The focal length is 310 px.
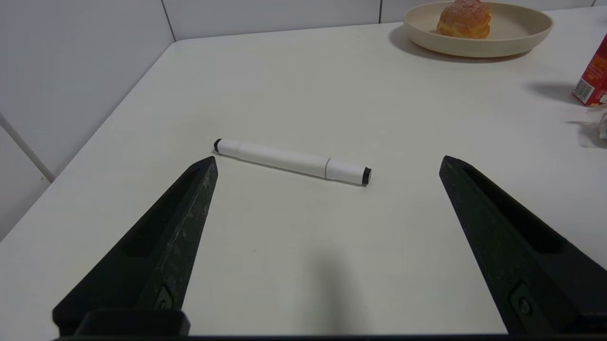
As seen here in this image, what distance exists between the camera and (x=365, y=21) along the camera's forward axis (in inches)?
22.72

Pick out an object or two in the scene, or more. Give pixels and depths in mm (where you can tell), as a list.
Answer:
- bun (463, 18): 440 mm
- plate (521, 38)

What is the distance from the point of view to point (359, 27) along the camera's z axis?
1.833ft

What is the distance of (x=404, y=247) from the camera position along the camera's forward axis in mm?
225

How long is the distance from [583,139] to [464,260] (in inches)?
7.81

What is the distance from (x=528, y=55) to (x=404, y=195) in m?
0.330

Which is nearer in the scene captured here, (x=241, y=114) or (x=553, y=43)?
(x=241, y=114)

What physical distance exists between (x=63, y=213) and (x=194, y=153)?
128 mm

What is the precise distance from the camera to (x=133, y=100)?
421 mm

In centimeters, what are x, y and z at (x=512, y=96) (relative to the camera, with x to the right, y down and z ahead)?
(24.7, -8.3, 35.3)

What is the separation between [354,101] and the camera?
37.4 centimetres

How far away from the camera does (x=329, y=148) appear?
0.313 meters

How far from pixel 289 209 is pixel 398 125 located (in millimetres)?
159

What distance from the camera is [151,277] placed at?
0.222ft

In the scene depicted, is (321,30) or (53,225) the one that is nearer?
(53,225)

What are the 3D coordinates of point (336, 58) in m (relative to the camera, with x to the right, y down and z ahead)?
(0.056, -0.167, 0.466)

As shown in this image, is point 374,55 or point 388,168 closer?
point 388,168

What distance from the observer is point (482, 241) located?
93 mm
